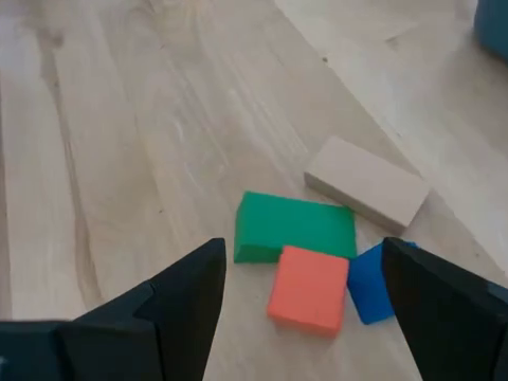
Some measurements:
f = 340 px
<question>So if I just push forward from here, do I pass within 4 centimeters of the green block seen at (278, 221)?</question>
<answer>yes</answer>
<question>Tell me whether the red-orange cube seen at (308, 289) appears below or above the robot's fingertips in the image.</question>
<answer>below</answer>
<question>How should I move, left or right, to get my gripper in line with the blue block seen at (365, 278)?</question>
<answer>right</answer>
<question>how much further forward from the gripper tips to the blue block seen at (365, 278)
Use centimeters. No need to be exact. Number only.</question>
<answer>4</answer>
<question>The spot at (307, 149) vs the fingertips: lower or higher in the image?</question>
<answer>higher</answer>
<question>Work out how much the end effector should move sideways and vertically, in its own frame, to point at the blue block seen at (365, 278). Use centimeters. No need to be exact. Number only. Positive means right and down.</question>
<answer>(3, 4)</answer>
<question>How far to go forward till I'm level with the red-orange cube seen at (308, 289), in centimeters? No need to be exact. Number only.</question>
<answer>2</answer>
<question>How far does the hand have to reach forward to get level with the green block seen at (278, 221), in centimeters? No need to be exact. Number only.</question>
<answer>6</answer>
